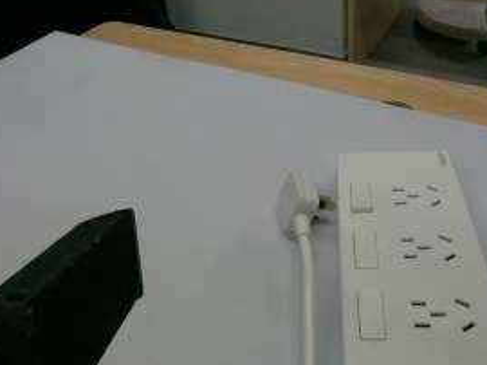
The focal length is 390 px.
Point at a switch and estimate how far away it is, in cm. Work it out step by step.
Pixel: (368, 295)
Endpoints: (370, 289), (373, 337)
Apparent size = sqrt((373 - 370)^2 + (337 - 289)^2) = 48 px
Physical size: about 2.7 cm
Distance = focal length * physical size / apparent size = 390 * 2.7 / 48 = 21.9 cm
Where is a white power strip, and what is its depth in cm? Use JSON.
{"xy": [430, 356], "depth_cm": 19.7}
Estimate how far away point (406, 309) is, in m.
0.215
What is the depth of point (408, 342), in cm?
20.3
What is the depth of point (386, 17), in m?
1.800
